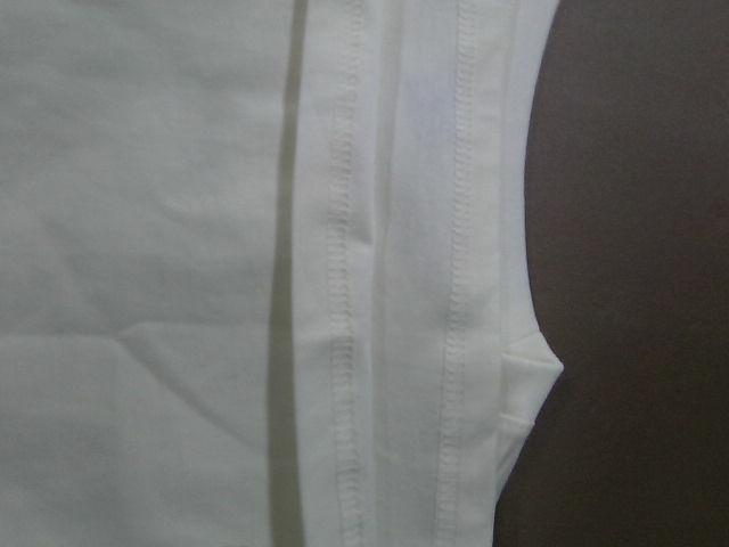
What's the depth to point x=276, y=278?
Roughly 177 millimetres
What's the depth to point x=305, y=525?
Roughly 170 millimetres
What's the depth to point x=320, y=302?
Roughly 178 millimetres
